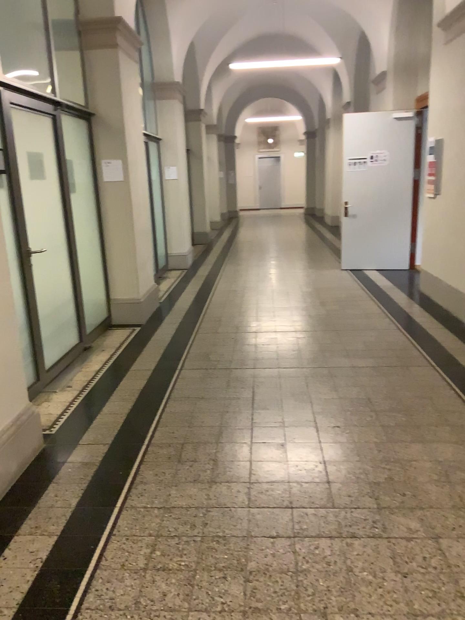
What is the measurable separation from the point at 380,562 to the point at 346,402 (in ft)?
4.88

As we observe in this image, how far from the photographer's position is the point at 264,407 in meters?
3.47

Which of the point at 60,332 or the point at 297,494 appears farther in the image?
the point at 60,332

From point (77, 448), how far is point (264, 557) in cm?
138

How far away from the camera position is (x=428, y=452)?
2.82 meters

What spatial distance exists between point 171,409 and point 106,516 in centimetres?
114

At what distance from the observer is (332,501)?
96.0 inches

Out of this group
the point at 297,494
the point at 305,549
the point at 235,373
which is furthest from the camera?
the point at 235,373

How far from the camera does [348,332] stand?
4938 mm

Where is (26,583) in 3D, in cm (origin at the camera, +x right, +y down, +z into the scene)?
(-80, 109, 200)

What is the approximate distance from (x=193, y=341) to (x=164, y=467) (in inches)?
84.2

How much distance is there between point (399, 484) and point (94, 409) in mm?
2027

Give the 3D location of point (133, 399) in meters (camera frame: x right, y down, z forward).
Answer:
(-0.70, 0.69, 3.66)

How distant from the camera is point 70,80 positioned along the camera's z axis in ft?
15.0

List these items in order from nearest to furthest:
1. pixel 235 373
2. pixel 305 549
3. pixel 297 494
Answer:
pixel 305 549 < pixel 297 494 < pixel 235 373

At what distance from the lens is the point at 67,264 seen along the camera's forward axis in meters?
4.50

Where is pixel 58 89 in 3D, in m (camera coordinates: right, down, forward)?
(-1.46, -1.80, 4.33)

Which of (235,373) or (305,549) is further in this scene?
(235,373)

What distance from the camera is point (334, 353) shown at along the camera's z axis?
14.4 feet

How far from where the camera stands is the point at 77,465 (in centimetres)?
283

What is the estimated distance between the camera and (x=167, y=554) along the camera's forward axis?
2131 millimetres

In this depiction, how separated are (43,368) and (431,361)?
3076 millimetres
